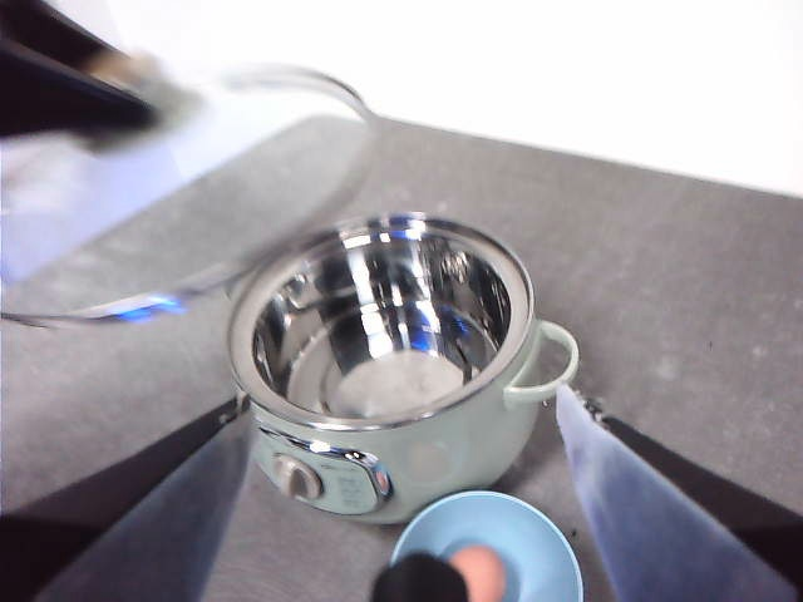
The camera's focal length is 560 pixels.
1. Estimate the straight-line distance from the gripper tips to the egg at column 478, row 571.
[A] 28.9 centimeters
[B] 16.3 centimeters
A
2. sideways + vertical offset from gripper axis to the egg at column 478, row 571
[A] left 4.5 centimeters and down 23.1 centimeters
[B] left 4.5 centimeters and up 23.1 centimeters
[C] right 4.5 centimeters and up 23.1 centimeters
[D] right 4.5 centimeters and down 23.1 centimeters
D
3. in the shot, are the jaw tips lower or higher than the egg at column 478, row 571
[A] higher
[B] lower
A
